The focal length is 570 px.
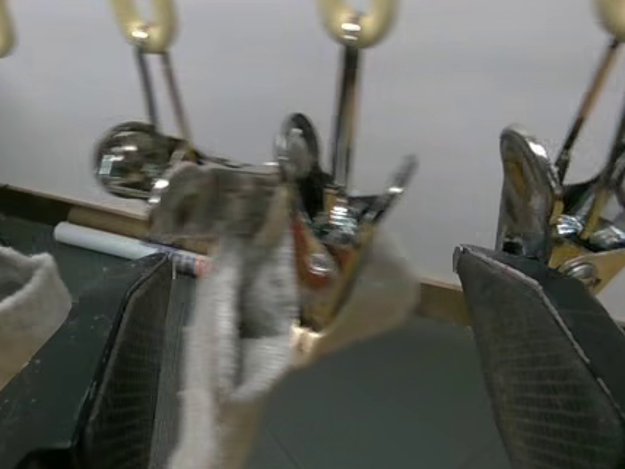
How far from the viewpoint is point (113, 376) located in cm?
6.9

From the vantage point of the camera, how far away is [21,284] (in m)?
0.20

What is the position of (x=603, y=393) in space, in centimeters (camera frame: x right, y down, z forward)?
(3.2, 1.8, 6.7)

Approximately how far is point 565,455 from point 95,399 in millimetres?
57

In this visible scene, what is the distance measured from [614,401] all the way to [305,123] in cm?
10.6

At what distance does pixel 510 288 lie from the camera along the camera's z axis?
0.09 metres

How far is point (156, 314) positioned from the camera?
3.62 inches

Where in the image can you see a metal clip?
[342, 211]

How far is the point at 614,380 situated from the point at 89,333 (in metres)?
0.06

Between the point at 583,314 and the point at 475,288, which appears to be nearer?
the point at 583,314

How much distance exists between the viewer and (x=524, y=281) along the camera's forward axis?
86 mm

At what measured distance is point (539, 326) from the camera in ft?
0.26

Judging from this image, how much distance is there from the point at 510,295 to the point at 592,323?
0.60 inches

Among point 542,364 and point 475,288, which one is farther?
point 475,288

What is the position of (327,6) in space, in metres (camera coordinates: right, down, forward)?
(0.004, -0.054, 0.132)

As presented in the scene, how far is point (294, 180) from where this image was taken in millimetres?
151

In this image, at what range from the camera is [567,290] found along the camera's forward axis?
0.08 m
